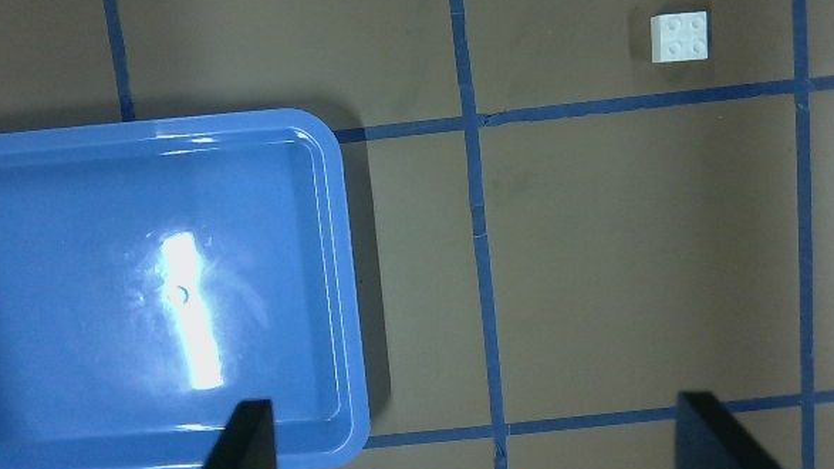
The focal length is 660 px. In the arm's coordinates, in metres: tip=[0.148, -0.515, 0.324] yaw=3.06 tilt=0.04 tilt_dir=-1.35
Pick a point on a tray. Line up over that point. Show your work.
Tray: pixel (158, 265)
Going straight down, the gripper lands at: (445, 217)
Offset right in the image ≈ -0.215 m
Offset up in the image ≈ -0.031 m
Image right, in the arm's axes = (cos(yaw), sin(yaw)) = (cos(3.06), sin(3.06)) = (-0.997, 0.082)
Image up, in the arm's axes = (-sin(yaw), cos(yaw)) = (-0.082, -0.997)
Move = offset right × image right + offset up × image up = -0.215 × (-0.997, 0.082) + (-0.031) × (-0.082, -0.997) = (0.217, 0.013) m
Goal = tip + move = (0.148, -0.515) + (0.217, 0.013) = (0.365, -0.502) m
Length of the move = √(0.217² + 0.013²) = 0.217 m
Lined up to begin with (within 0.02 m)? 0.217 ≥ 0.02, so no
